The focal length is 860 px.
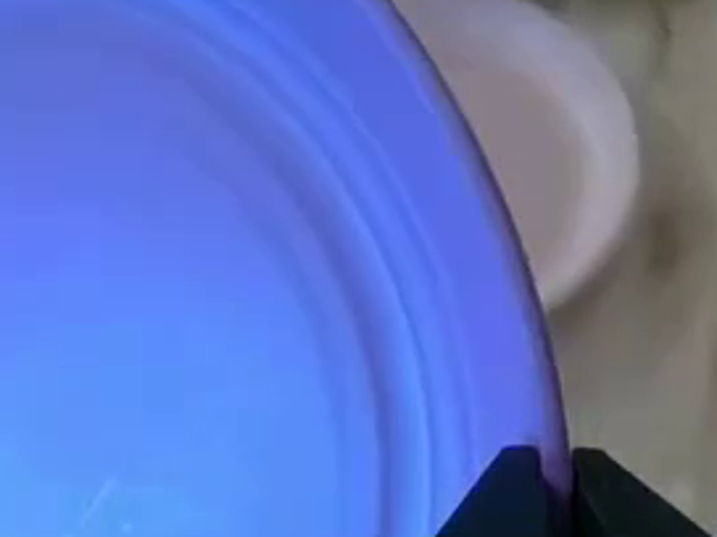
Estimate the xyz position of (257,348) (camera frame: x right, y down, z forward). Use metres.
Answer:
(-0.016, 0.013, 0.141)

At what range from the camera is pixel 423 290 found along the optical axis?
0.117 metres

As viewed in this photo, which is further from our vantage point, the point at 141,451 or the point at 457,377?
the point at 141,451

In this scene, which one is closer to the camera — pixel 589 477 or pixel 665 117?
pixel 589 477

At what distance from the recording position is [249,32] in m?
0.126

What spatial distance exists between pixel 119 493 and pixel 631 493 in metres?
0.101

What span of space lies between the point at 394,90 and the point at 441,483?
56mm

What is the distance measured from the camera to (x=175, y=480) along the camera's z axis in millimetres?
151

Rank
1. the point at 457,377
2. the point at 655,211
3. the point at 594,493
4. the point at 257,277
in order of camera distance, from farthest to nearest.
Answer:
1. the point at 655,211
2. the point at 257,277
3. the point at 457,377
4. the point at 594,493

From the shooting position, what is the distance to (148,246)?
14.8 centimetres

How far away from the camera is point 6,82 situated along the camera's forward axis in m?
0.154

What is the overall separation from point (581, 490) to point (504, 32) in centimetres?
37.5

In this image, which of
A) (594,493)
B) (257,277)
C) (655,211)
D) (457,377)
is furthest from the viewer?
(655,211)

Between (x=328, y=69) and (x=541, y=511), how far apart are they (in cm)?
6.5

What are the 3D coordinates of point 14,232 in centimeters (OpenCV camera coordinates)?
(-5.9, -0.6, 15.9)

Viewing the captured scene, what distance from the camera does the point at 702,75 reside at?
16.56 inches

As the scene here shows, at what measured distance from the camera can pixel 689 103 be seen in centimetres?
41.2

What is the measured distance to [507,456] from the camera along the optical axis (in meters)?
0.098

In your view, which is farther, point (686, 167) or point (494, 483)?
point (686, 167)

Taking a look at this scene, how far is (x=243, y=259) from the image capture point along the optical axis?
0.139 meters

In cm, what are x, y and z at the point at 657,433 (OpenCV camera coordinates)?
(12.2, 6.7, 33.2)

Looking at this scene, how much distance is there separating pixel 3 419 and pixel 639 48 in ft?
1.209

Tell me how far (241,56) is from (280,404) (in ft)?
0.175
